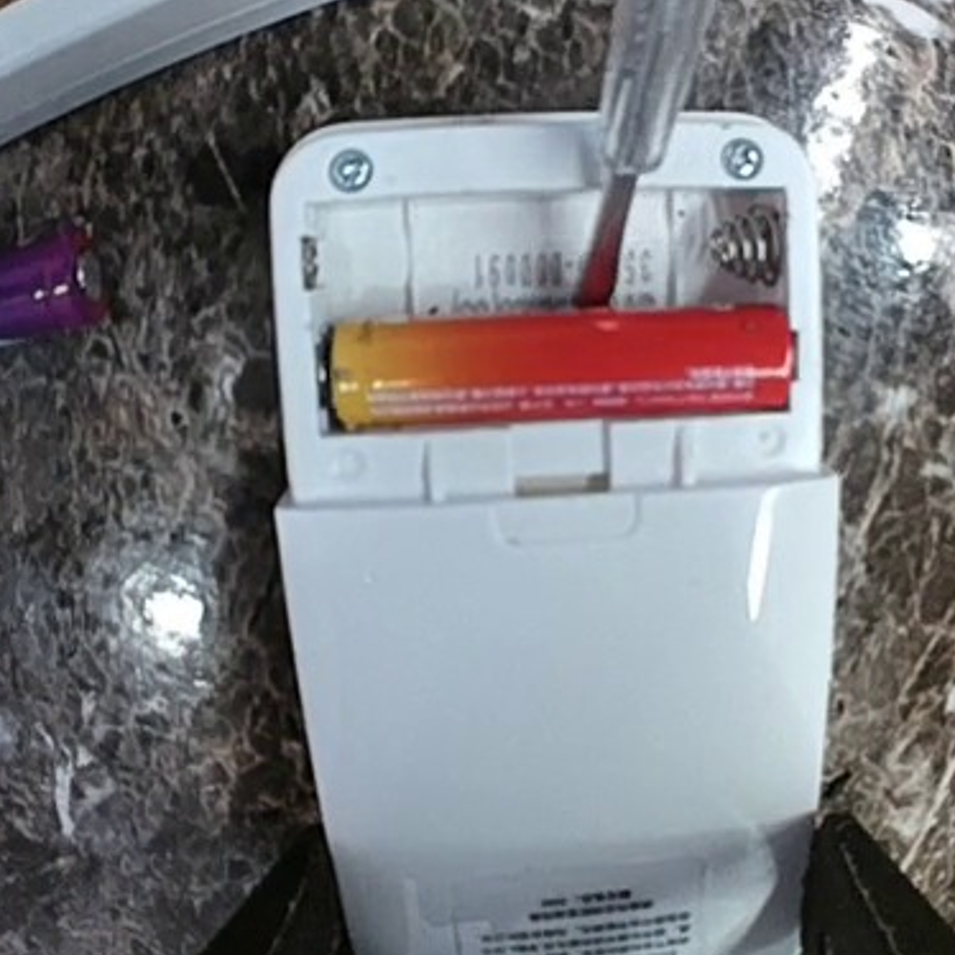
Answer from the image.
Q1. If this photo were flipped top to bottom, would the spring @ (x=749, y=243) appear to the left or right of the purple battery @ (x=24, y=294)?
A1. Right.

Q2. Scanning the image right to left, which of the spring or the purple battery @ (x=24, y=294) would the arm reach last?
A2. The purple battery.

